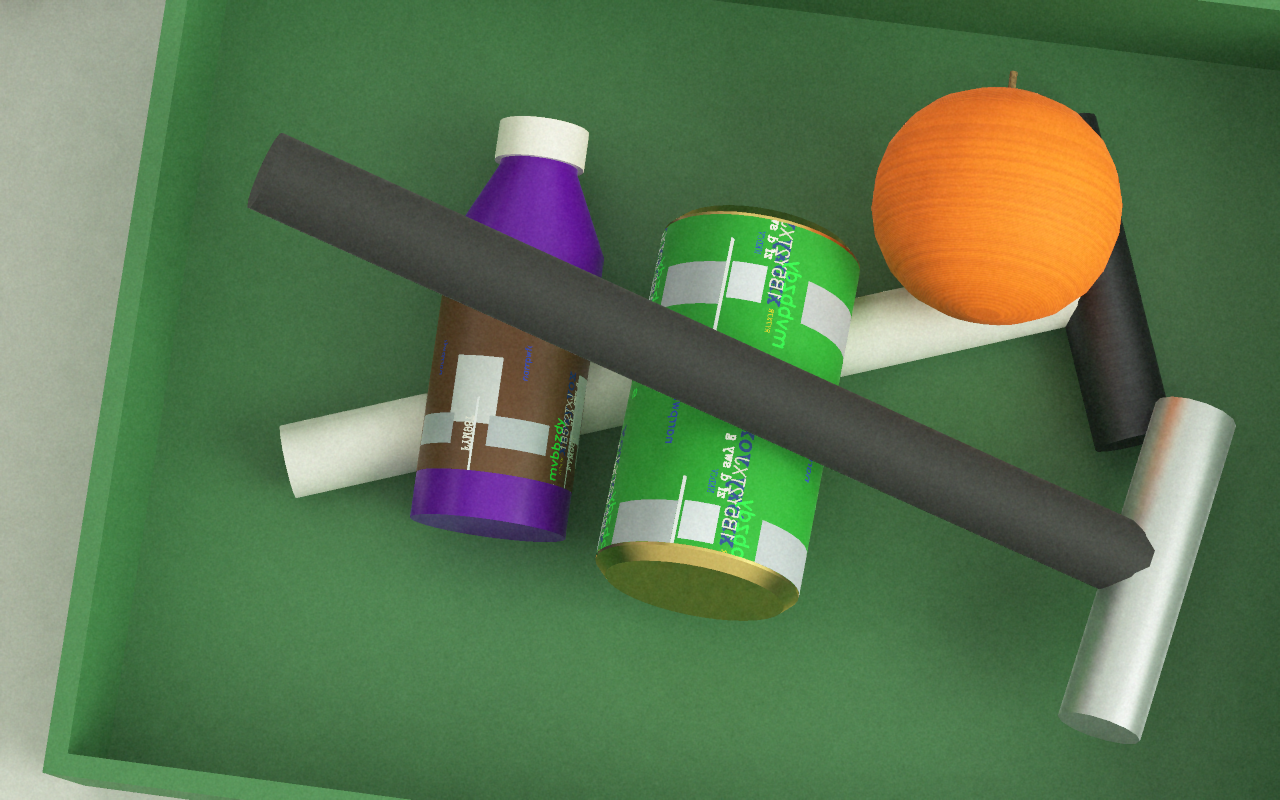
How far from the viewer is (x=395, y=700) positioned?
119.4cm

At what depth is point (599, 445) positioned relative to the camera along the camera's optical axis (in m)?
1.207

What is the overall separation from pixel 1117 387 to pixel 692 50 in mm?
187

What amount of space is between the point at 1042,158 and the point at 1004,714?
192mm

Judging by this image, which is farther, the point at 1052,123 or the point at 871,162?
the point at 871,162

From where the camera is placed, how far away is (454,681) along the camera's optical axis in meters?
1.195

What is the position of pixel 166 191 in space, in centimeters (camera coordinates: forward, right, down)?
(116.7, -15.4, -6.8)

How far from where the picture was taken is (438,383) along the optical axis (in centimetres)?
117.1

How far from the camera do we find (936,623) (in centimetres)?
119.5

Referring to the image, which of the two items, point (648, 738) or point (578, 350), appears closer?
point (578, 350)

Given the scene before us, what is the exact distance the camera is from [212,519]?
3.955 feet

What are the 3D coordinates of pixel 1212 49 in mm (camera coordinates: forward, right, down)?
(1207, 192, -118)

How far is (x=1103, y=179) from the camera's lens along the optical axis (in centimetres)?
113.2

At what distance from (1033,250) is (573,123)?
18.5cm

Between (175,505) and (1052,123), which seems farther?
(175,505)

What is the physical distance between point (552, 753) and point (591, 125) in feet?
0.701

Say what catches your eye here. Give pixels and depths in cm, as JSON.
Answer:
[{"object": "can", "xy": [702, 473], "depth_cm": 112.3}]

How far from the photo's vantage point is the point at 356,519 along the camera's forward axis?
1204 mm
